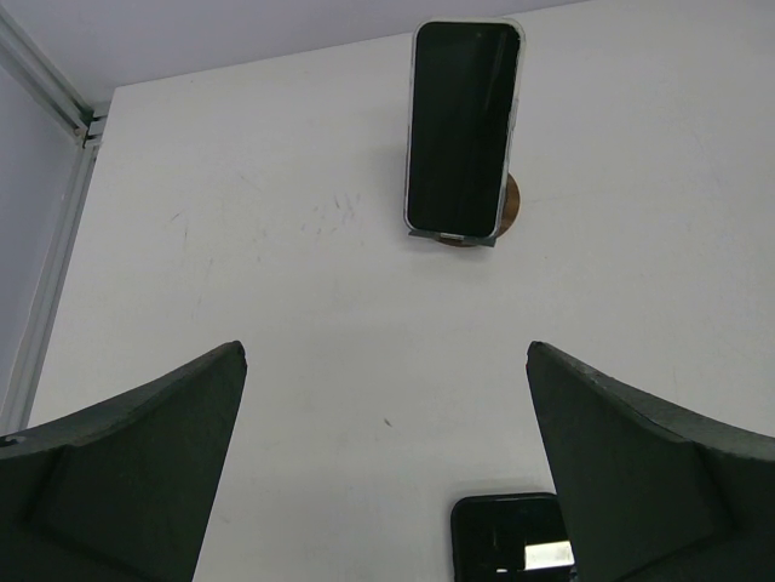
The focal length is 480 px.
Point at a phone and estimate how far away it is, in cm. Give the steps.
Position in the image: (466, 61)
Edges: (411, 120), (509, 133)
Size in the image = sqrt((509 - 411)^2 + (133 - 120)^2) = 99 px
True size: about 7.1 cm
Depth = focal length * true size / size in the image = 480 * 7.1 / 99 = 34.4 cm
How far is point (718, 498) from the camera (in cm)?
6.3
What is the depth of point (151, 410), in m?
0.092
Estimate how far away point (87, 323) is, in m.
0.418
